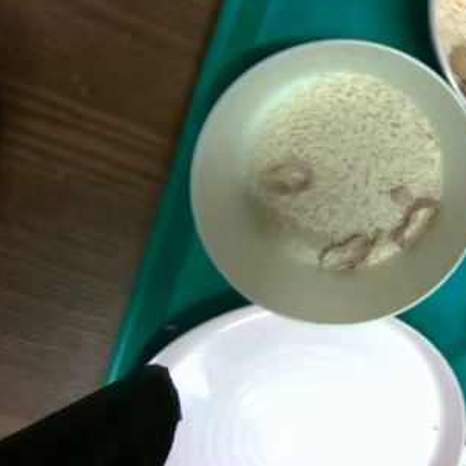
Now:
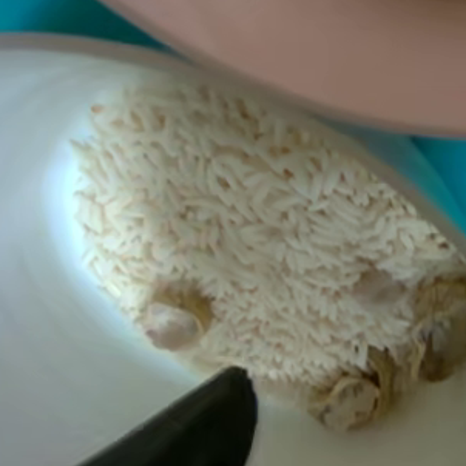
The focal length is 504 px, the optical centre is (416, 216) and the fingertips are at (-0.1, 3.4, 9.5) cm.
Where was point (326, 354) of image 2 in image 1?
[354, 222]
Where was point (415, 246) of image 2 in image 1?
[424, 182]
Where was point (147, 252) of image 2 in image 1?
[297, 142]
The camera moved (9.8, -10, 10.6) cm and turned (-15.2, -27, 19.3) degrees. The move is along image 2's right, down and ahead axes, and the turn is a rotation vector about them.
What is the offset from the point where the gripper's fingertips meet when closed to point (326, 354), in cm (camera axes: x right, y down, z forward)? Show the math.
Match in image 1: (354, 222)
Lens distortion: small
Without the rotation = (354, 222) rotated by (15.2, 27, -19.3) degrees = (579, 61)
Disparity in y = 61 - 354 = -293 px
Pixels from centre = 61 - 216 = -155 px
Depth = (focal length * move down - pixels from centre * move ahead) / disparity = (504 * (-10) - (-155) * 10.6) / (-293) = (-5040 - (-1643)) / (-293) = -3397 / (-293) = 11.6 cm
Right of the camera = (x - centre x) * depth / focal length = (326 - 416) * 11.6 / 504 = -2.1 cm
Down from the camera = (y - centre y) * depth / focal length = (354 - 216) * 11.6 / 504 = 3.2 cm
Offset = (right, down, depth) - fingertips = (-2.1, 3.2, 11.6) - (-0.1, 3.4, 9.5) = (-2.0, -0.2, 2.1) cm
Between the fingers? no
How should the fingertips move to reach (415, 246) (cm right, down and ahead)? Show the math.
Match in image 1: (424, 182)
Lens distortion: small
Without the rotation = (424, 182) rotated by (15.2, 27, -19.3) degrees = (647, -18)
Disparity in y = -18 - 246 = -264 px
Pixels from centre = -18 - 216 = -234 px
Depth = (focal length * move down - pixels from centre * move ahead) / disparity = (504 * (-10) - (-234) * 10.6) / (-264) = (-5040 - (-2480.4)) / (-264) = -2559.6 / (-264) = 9.7 cm
Right of the camera = (x - centre x) * depth / focal length = (415 - 416) * 9.7 / 504 = 0.0 cm
Down from the camera = (y - centre y) * depth / focal length = (246 - 216) * 9.7 / 504 = 0.6 cm
Offset = (right, down, depth) - fingertips = (0.0, 0.6, 9.7) - (-0.1, 3.4, 9.5) = (0.1, -2.8, 0.2) cm
Between the fingers? no
